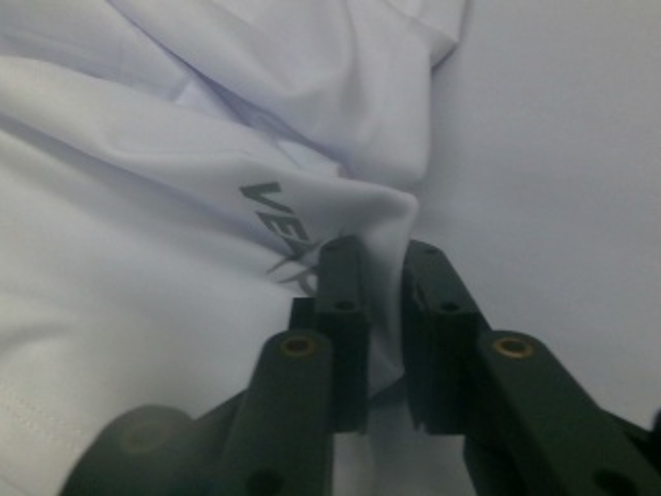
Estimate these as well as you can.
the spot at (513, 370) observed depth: 6 cm.
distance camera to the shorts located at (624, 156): 14 cm.
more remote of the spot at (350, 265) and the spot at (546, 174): The spot at (546, 174).
